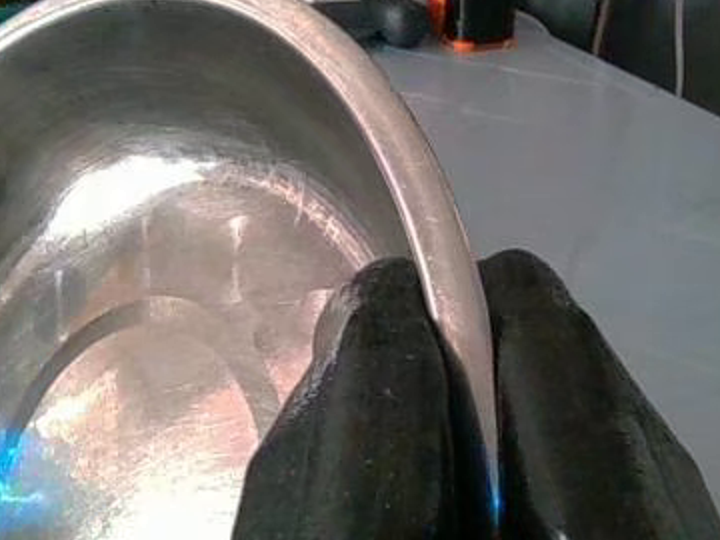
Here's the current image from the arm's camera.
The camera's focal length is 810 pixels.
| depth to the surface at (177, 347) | 5.8 in |
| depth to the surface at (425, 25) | 27.2 in |
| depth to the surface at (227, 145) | 5.6 in |
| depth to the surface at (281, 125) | 5.1 in |
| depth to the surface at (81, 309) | 6.5 in |
